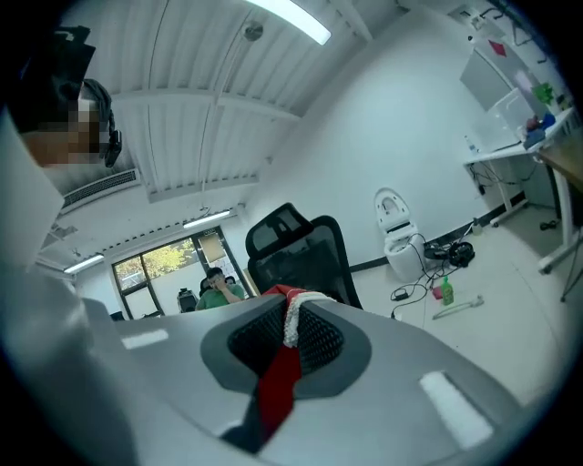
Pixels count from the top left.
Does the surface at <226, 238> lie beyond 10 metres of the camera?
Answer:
No
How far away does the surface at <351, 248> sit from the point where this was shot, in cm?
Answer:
211.1 centimetres.
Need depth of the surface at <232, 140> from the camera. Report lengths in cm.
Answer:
It's about 194.7 centimetres away.
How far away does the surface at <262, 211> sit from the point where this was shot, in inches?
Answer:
Maybe 138.4 inches.
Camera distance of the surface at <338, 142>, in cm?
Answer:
Approximately 170.9 centimetres.
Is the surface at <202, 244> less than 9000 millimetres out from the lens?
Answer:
Yes
